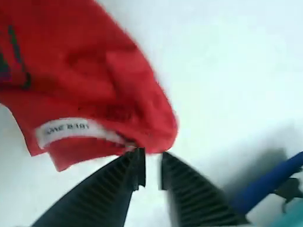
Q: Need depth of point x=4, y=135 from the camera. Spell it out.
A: Twenty-two centimetres.
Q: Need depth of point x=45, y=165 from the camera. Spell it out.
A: Twenty-three centimetres.
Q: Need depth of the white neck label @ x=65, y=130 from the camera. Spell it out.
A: Twenty-two centimetres.
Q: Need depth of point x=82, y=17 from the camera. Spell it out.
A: Twenty-one centimetres.
